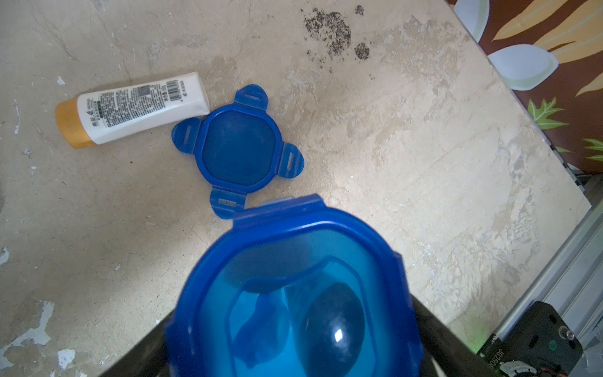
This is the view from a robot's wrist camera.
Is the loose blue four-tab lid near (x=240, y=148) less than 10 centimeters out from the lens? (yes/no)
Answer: no
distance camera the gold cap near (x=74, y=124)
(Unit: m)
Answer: 0.177 meters
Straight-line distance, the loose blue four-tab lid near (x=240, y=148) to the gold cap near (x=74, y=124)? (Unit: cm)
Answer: 13.4 centimeters
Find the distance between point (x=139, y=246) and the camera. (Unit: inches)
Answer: 7.8 inches
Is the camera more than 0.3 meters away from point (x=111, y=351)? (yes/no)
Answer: no
